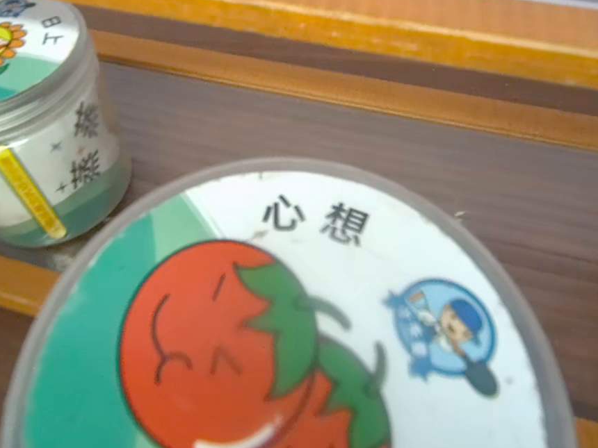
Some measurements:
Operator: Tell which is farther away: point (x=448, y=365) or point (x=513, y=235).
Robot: point (x=513, y=235)
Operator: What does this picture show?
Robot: It shows a close view of a round, cartoon-printed lid with a small decorated jar behind it on a brown wood-look surface.
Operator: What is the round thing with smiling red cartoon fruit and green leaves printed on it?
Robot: It is the lid of a container, decorated with cartoon tomatoes or persimmons.
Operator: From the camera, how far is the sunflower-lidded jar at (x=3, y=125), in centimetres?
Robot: 17.3 centimetres
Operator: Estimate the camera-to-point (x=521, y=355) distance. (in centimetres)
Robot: 7.8 centimetres
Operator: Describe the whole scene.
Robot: A round white and green lid with red cartoon fruit, Chinese characters and a blue badge of a cartoon figure in a cap fills the front of the view. At the upper left, a clear-sided jar with a flower on its lid and a yellow strip on its side is partly in view. Both are set against dark brown wood-look surfaces with orange-brown edges, and the image is slightly blurry.
